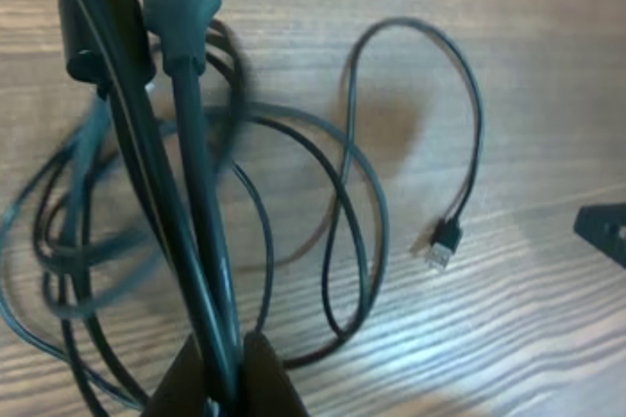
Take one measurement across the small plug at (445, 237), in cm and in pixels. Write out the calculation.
Real size ≈ 3.1 cm
Edges: (435, 267), (451, 221)
Apparent size = √((451 - 435)² + (267 - 221)²) = 49 px
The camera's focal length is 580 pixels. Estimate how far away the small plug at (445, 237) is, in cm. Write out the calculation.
Distance from the camera = focal length × real size / apparent size = 580 × 3.1 / 49 = 36.7 cm
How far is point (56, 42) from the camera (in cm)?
24.5
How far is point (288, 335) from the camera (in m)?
0.311
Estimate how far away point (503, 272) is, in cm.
39.7
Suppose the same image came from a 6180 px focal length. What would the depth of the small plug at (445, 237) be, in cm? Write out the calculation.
Distance from the camera = focal length × real size / apparent size = 6180 × 3.1 / 49 = 391.0 cm
